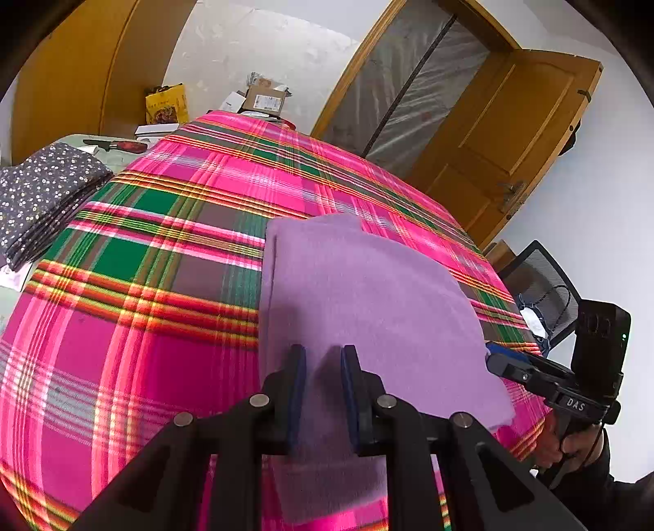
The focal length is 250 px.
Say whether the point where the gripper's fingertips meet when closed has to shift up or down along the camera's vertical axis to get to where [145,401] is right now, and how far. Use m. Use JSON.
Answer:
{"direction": "down", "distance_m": 0.023}

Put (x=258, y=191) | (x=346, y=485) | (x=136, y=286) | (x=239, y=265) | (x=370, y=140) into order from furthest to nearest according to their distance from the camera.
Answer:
(x=370, y=140), (x=258, y=191), (x=239, y=265), (x=136, y=286), (x=346, y=485)

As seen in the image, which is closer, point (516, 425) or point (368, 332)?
point (368, 332)

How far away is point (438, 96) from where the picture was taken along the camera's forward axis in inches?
49.96

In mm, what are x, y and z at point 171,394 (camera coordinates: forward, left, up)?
(103, 78, -55)

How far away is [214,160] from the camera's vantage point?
27.1cm

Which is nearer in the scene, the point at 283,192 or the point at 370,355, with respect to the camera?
the point at 370,355

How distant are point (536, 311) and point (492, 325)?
2.318ft

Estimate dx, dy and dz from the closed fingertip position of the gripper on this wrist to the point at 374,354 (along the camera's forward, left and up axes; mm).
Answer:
(1, -27, -2)

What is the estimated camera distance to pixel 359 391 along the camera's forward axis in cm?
8.3

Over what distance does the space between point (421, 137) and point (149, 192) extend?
1.90 metres

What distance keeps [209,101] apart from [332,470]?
1.53 meters

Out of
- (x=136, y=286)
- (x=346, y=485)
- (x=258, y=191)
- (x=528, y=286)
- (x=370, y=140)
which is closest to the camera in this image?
(x=346, y=485)

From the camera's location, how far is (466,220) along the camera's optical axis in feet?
3.49

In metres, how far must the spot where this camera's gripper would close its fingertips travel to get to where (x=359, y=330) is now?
0.02

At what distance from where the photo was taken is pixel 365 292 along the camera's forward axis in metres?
0.15

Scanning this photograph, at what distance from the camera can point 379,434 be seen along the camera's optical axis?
0.211 feet

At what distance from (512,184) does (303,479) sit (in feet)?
4.00

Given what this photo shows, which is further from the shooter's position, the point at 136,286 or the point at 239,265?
the point at 239,265

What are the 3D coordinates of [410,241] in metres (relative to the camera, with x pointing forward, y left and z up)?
(0.368, -0.133, 0.071)

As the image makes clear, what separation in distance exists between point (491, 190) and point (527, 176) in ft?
0.72

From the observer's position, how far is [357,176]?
482 mm

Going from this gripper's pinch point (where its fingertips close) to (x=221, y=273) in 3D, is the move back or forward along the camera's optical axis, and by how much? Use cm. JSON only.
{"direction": "forward", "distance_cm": 3.8}

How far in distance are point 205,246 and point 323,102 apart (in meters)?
1.34

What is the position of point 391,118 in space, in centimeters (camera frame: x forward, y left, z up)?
(141.4, -46.6, 117.1)

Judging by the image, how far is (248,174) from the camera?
282mm

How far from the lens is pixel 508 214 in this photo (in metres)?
0.83
